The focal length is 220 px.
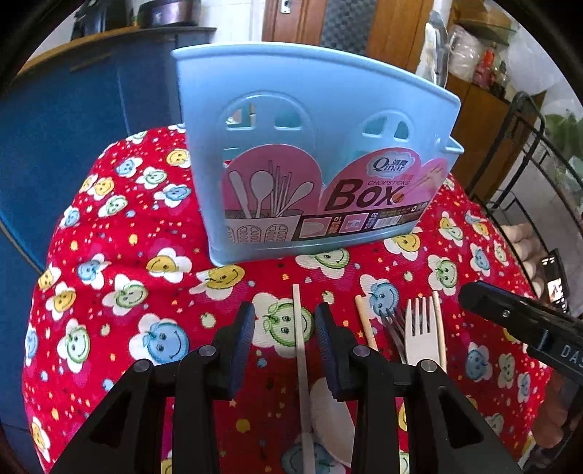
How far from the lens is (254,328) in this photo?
113 millimetres

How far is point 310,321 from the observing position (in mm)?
129

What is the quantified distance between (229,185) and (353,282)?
0.10m

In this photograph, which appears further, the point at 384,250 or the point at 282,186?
the point at 384,250

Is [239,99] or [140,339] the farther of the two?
[140,339]

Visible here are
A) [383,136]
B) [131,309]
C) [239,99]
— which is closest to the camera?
[239,99]

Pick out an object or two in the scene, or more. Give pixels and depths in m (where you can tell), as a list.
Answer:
- white chopstick (300, 335): 0.122 m
- pale fork (420, 335): 0.115 m
- dark fork (393, 328): 0.135 m
- white spoon (333, 411): 0.096 m
- black wire rack (527, 152)
- red flowered cloth (119, 277): 0.141 m

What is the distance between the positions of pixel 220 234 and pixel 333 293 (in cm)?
8.0

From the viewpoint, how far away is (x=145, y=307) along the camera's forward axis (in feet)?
0.41

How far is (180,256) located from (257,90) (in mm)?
135

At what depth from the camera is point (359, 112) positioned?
8.2 cm

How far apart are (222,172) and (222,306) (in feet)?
0.24

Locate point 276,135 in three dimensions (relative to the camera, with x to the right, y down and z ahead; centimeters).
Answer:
(-0.4, -4.8, 8.6)

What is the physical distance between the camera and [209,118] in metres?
0.07

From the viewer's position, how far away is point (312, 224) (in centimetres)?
13.7

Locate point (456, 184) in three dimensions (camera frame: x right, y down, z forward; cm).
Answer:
(27.6, -10.8, 28.1)

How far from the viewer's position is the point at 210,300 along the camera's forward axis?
0.13 m

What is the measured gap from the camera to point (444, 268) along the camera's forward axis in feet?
0.54
